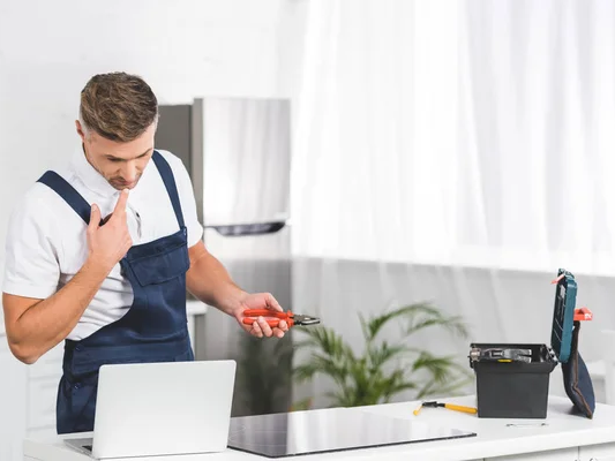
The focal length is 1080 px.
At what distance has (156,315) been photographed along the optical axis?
105 inches

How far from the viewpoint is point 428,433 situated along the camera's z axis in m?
2.47

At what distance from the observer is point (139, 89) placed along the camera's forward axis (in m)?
2.45

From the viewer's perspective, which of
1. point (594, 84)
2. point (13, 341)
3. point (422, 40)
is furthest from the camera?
point (422, 40)

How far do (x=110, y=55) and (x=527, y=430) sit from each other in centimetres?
343

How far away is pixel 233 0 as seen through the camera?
579cm

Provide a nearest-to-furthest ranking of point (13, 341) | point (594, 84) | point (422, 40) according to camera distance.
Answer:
point (13, 341), point (594, 84), point (422, 40)

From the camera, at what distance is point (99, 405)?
6.90 feet

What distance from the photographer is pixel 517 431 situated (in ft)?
8.25

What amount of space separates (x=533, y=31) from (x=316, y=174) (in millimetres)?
1508

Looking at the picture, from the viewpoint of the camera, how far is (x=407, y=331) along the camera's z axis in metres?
4.99

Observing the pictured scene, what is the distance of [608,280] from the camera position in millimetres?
4226

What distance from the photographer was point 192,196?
2.95m

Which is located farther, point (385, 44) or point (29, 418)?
point (385, 44)

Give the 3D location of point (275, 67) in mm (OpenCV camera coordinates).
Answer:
(-177, -896, 5948)

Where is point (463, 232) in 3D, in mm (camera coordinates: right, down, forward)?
(692, 8, 4817)

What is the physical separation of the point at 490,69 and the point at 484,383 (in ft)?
7.48

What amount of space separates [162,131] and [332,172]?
3.06 feet

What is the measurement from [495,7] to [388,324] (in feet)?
5.22

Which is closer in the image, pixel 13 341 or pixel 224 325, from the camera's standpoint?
pixel 13 341

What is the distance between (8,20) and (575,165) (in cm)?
262

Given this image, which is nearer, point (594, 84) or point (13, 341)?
point (13, 341)

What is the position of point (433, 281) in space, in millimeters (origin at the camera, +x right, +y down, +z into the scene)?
(578, 236, 4984)
